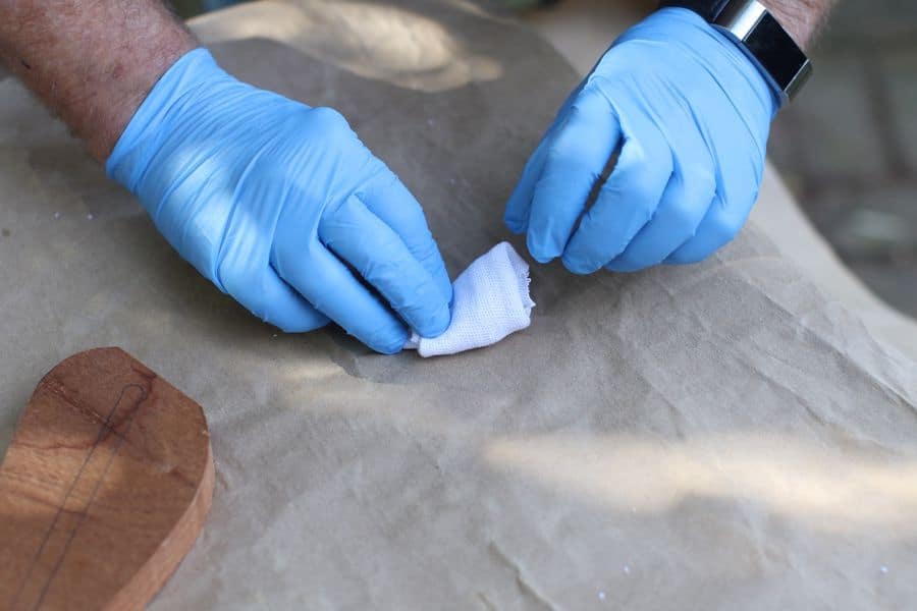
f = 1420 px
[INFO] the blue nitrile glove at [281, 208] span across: 9 cm.
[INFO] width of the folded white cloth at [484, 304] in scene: 3 cm.
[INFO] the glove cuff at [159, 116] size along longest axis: 7 cm.
